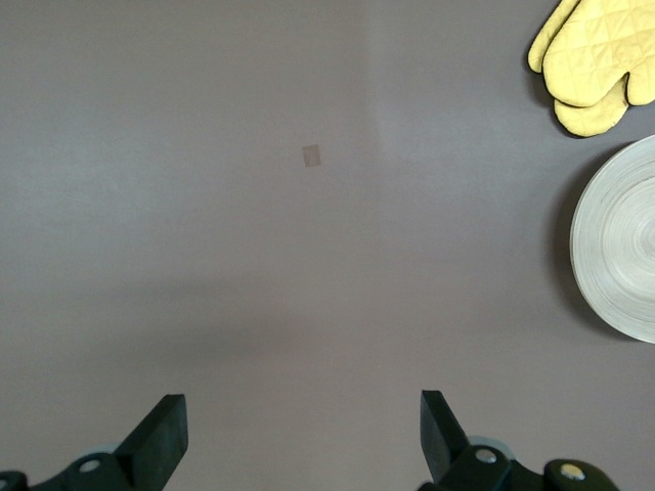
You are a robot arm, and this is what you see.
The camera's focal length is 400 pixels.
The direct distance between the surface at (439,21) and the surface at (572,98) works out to 0.212 metres.
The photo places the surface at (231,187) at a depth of 0.582 metres.
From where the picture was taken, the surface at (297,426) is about 0.619 metres away.
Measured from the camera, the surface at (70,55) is 0.565 metres away.
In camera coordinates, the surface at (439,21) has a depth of 0.556 metres.
